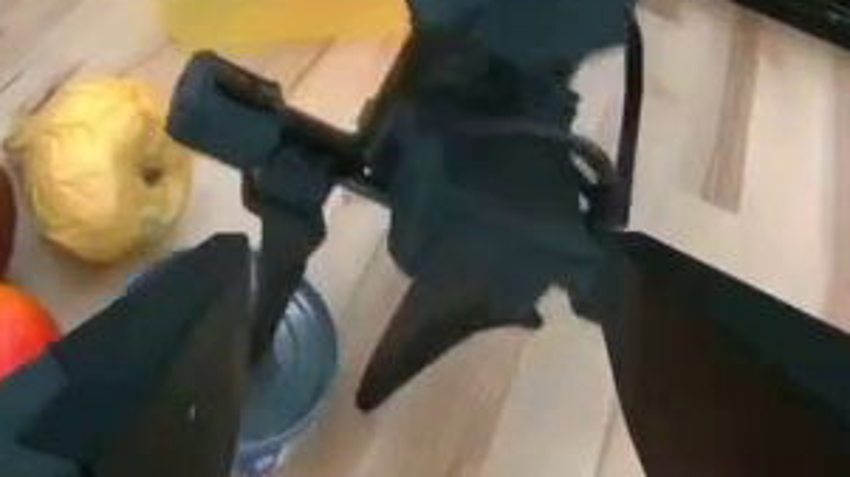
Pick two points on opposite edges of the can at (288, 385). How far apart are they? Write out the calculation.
True span ≈ 7.3 cm
Endpoints: (244, 475), (327, 308)
Span in pixels = √((327 - 244)² + (475 - 308)²) = 186 px
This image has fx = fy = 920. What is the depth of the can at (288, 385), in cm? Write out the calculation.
Distance = focal length · true span / span in pixels = 920 · 7.3 / 186 = 36.1 cm
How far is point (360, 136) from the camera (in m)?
0.319
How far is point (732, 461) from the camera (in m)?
0.077
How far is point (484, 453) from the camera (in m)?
0.369
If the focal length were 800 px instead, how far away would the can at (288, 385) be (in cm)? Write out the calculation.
Distance = focal length · true span / span in pixels = 800 · 7.3 / 186 = 31.4 cm
